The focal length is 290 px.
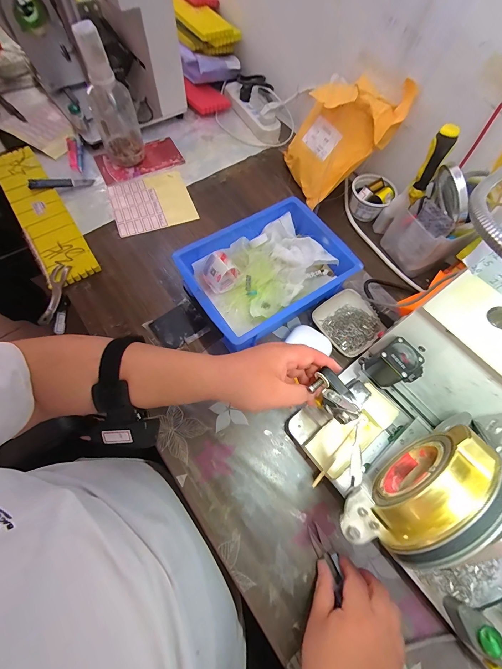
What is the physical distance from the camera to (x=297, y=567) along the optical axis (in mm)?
340

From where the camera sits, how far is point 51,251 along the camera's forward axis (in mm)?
497

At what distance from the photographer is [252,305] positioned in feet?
1.499

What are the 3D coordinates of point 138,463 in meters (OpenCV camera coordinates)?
(-0.169, 0.194, 0.429)

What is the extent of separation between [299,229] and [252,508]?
43.9cm

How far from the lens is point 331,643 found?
0.269 meters

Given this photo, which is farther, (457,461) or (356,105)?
(356,105)

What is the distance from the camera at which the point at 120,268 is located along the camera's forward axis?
0.508 m

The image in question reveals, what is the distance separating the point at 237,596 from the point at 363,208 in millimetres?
648

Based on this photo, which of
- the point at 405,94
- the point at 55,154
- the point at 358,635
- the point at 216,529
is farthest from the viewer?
the point at 55,154

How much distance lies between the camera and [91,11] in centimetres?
58.4

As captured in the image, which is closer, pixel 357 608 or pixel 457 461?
pixel 457 461

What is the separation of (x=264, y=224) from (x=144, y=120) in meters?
0.397

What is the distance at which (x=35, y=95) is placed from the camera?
0.706 m

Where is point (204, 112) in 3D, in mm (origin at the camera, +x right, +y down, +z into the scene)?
(-109, -518, 666)

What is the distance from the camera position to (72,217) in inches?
21.44

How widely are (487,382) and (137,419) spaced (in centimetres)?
38.1

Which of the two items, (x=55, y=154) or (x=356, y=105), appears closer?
(x=356, y=105)

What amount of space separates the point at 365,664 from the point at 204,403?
302 millimetres

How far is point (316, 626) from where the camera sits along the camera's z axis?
0.931 feet

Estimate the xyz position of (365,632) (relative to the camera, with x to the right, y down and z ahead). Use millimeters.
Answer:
(107, 279, 267)

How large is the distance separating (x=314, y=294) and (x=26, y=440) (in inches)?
18.15

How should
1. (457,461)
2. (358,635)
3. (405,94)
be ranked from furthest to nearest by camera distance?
(405,94)
(358,635)
(457,461)
